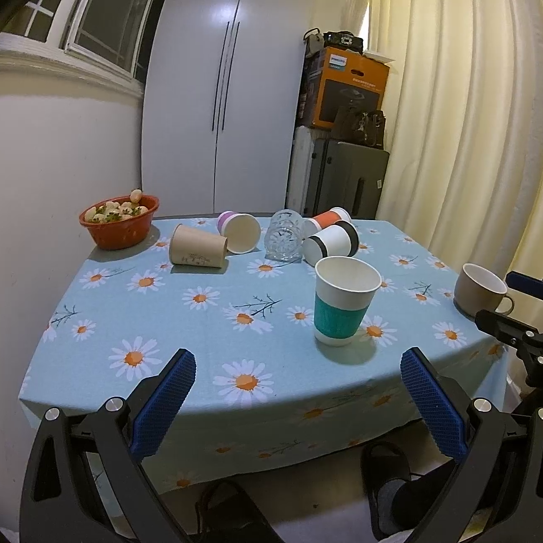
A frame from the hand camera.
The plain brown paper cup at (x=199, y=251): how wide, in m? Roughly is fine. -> 0.06 m.
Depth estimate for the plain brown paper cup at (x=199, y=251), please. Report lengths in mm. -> 385 mm.
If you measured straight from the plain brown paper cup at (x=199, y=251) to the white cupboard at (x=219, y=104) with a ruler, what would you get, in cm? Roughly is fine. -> 142 cm.
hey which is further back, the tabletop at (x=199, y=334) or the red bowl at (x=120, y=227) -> The red bowl.
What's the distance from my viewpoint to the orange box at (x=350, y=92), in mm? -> 1213 mm.
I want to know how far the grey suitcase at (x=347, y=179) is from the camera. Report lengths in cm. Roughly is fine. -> 130 cm.
